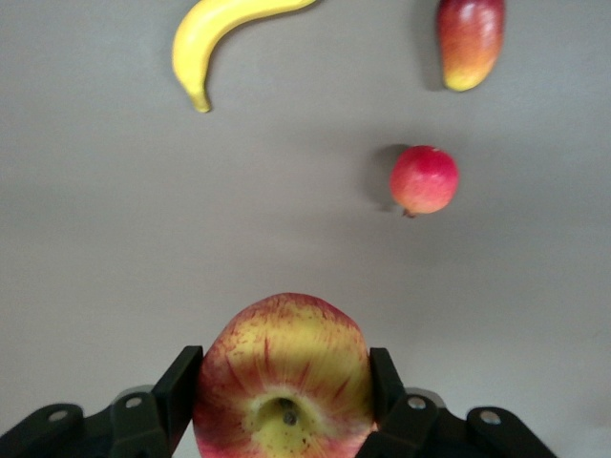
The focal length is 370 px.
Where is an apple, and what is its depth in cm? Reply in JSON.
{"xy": [284, 388], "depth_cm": 12.3}
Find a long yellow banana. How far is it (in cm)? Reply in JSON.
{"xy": [211, 18], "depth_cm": 38.0}
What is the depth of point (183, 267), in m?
0.524
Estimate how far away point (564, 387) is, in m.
0.609
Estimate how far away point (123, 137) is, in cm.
45.9
